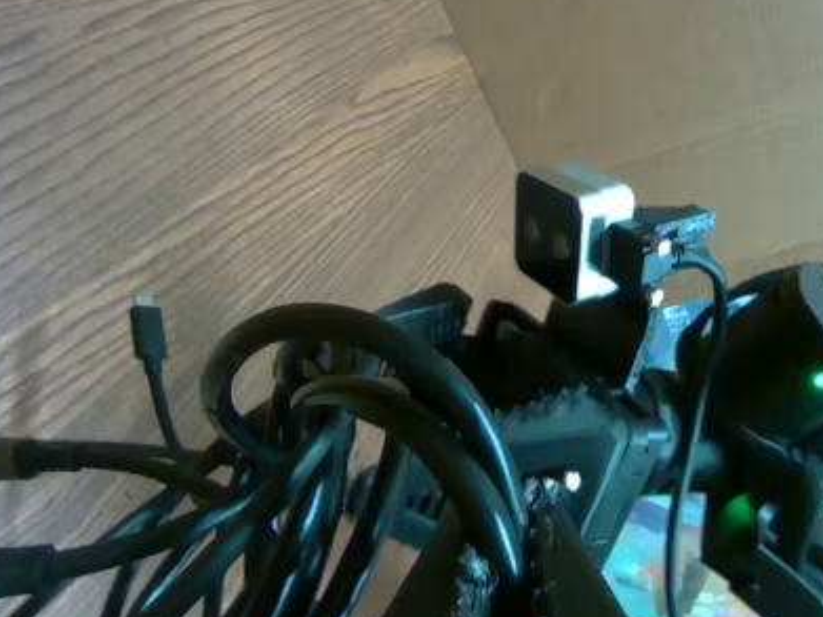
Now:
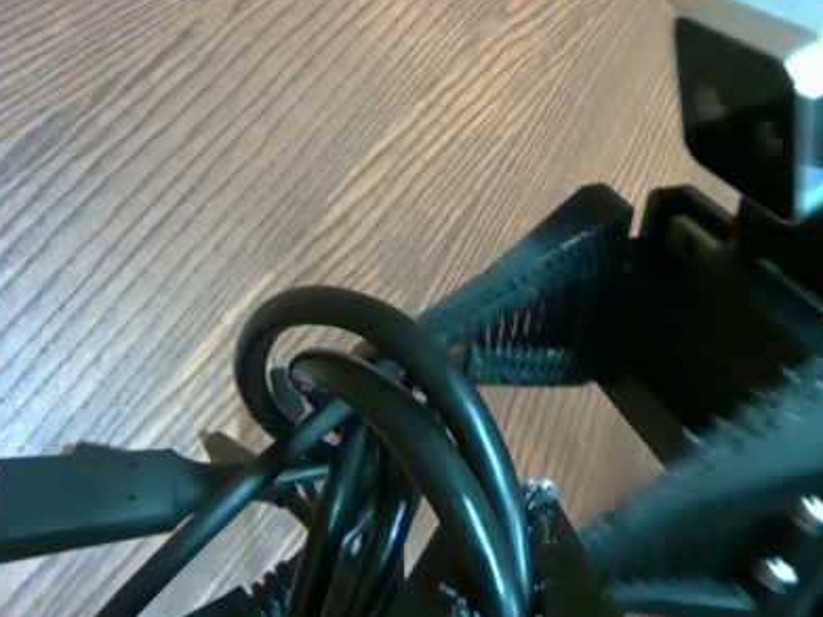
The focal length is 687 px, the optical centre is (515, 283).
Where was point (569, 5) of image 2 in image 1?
[413, 110]
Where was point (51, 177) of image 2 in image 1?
out of view
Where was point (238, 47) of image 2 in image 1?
[82, 66]
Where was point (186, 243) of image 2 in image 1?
out of view
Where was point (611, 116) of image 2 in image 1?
[428, 219]
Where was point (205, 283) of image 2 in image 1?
out of view
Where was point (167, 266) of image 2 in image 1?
out of view
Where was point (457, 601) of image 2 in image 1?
on the gripper
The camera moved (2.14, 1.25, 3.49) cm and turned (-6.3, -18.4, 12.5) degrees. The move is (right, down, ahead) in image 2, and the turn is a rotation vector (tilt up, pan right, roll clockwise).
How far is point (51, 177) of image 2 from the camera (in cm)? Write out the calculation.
Same point in image 1: out of view, so can't triangulate
Depth ~ 31.2 cm
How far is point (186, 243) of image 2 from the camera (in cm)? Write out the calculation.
Same point in image 1: out of view, so can't triangulate
Depth ~ 34.1 cm
